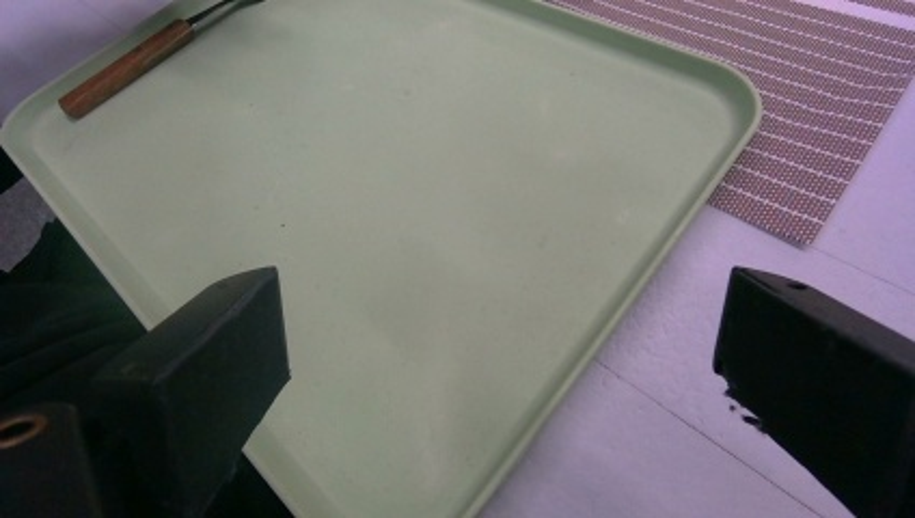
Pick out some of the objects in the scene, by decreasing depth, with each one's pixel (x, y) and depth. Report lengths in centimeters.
1. wooden handle utensil: [169, 39]; 31.9 cm
2. maroon striped placemat: [829, 83]; 22.6 cm
3. green tray: [456, 206]; 22.2 cm

